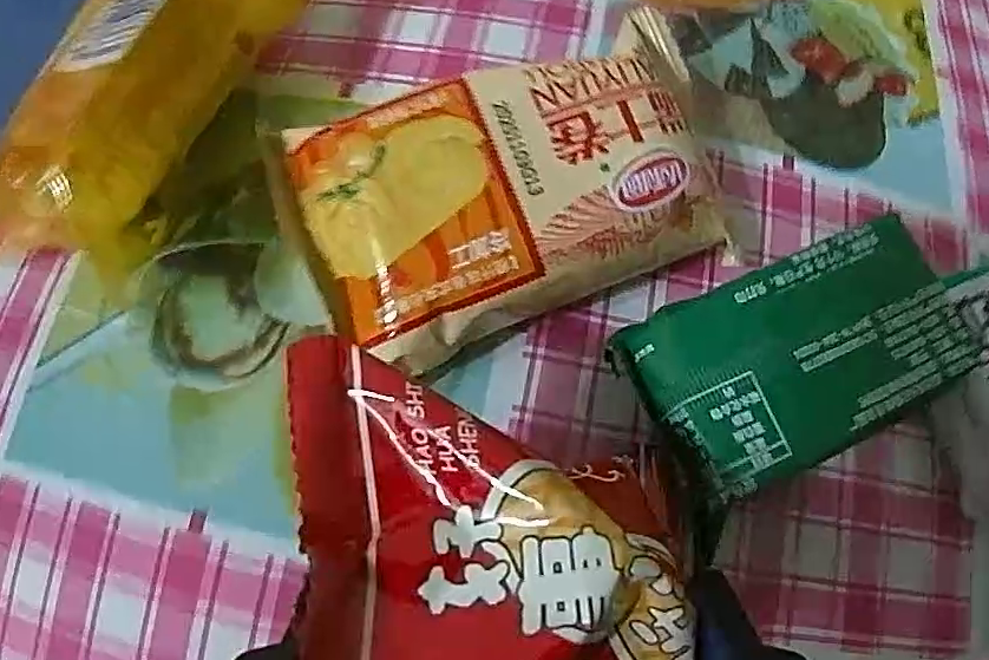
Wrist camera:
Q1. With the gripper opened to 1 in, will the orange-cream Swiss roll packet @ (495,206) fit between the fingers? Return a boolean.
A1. False

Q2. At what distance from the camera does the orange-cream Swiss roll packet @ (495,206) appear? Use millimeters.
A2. About 139 mm.

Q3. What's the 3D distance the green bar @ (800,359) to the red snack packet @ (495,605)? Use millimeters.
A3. About 80 mm.

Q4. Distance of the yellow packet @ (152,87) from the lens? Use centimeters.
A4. About 13.5 cm.

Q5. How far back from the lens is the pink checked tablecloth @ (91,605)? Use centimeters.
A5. About 13.7 cm.

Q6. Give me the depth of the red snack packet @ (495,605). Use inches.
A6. About 3.6 in.

